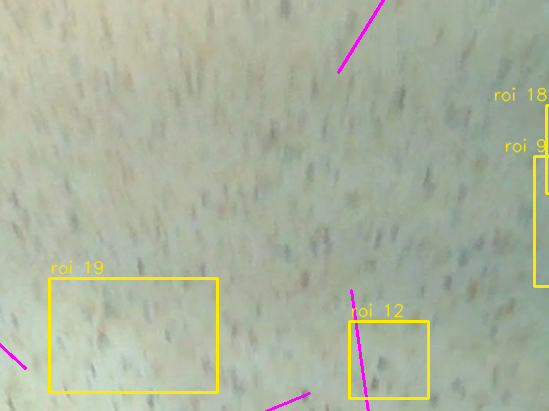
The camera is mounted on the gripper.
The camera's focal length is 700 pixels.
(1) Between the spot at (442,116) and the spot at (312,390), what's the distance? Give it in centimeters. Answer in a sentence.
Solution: The distance is about 7.6 cm.
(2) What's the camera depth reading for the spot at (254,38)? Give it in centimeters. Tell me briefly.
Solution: Roughly 20.1 cm from the viewpoint.
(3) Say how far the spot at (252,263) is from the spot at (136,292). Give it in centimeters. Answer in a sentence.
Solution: It's about 3.6 cm.
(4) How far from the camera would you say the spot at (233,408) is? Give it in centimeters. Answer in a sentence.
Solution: The spot at (233,408) sits about 18.4 cm away.
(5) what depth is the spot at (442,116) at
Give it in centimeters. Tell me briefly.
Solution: Depth: 18.4 cm.
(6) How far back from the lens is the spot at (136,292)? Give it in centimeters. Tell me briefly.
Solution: About 19.7 cm from the camera.
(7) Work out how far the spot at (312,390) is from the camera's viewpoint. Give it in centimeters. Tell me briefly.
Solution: Approximately 18.0 cm.
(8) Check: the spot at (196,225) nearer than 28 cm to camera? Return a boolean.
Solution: true
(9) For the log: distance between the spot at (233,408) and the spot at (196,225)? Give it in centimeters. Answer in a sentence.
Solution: The distance is about 5.1 cm.
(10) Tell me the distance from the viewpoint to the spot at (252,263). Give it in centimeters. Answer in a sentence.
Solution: The depth is 19.0 cm.
